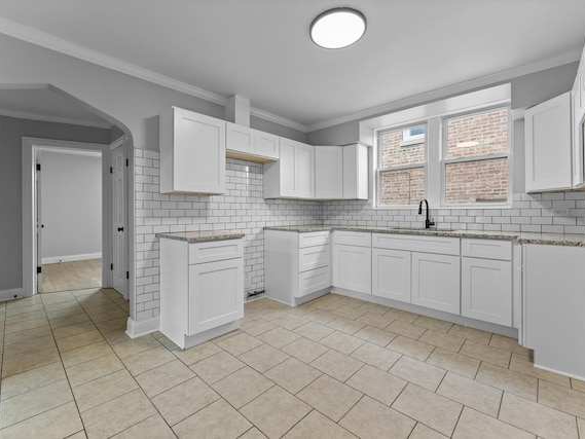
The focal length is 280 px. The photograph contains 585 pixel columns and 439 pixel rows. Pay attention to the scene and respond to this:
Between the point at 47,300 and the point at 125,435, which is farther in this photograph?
the point at 47,300

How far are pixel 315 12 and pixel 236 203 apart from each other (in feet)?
7.58

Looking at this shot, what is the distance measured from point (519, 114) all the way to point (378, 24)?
75.1 inches

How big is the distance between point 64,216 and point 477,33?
27.6 ft

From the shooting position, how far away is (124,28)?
2.25 meters

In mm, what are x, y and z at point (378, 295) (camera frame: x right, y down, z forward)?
(1100, 968, 3532)

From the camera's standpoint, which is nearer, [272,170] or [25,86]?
[25,86]

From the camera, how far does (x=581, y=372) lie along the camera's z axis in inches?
77.2

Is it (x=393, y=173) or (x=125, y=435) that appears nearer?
(x=125, y=435)

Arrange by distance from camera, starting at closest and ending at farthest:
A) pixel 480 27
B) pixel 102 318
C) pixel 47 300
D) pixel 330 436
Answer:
pixel 330 436, pixel 480 27, pixel 102 318, pixel 47 300

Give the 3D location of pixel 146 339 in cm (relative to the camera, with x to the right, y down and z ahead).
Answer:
(-140, 116, 270)

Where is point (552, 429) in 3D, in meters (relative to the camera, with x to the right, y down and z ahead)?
(1.44, 1.16, 1.53)

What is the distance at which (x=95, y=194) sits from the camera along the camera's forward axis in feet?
23.4

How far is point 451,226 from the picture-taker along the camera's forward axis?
138 inches

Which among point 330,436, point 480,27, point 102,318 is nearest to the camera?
point 330,436

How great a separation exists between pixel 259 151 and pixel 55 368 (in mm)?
2845

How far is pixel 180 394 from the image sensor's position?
1.87 meters

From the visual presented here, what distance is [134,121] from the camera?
283 centimetres

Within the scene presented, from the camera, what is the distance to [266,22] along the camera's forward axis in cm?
220

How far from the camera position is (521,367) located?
2136 millimetres

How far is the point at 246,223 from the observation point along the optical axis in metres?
3.85

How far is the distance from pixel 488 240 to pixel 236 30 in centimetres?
298

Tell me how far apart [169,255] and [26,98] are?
290cm
